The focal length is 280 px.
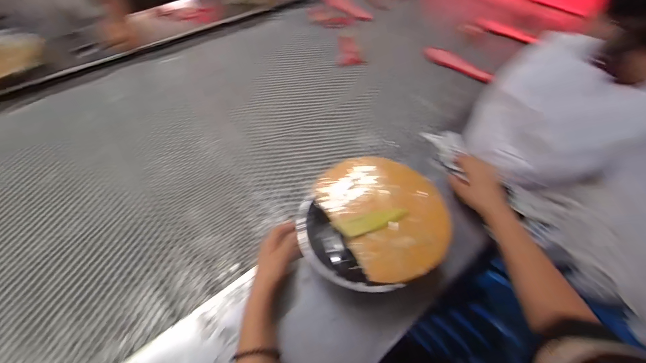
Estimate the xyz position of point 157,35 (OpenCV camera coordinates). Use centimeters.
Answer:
(-58.7, -51.7, 97.5)

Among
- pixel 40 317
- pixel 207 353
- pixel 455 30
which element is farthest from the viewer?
pixel 455 30

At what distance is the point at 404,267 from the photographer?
16.70 inches

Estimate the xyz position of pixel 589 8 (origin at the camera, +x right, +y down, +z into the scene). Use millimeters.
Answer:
(982, -641, 1017)

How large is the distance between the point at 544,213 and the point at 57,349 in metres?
0.864

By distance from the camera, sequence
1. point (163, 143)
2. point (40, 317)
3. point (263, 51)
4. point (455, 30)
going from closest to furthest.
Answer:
point (40, 317) → point (163, 143) → point (263, 51) → point (455, 30)

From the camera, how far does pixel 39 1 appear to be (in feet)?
3.162

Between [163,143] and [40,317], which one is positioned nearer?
[40,317]

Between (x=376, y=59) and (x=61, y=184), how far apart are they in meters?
0.866

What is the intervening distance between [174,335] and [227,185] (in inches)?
11.76

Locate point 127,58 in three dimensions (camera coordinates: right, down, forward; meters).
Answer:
(-0.695, -0.437, 0.979)

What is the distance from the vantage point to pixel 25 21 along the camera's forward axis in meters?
0.967

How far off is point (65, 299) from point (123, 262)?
0.325 feet

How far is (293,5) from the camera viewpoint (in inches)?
45.34

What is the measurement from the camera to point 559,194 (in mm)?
529

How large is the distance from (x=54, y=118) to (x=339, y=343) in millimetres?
844

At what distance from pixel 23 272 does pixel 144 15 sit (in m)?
0.847

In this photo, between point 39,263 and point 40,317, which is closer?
point 40,317

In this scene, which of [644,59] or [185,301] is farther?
[644,59]

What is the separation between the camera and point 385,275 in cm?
42.0

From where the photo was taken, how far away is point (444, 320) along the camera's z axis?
2.604ft

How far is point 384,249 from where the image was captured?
17.36 inches

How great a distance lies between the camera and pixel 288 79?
0.836 metres
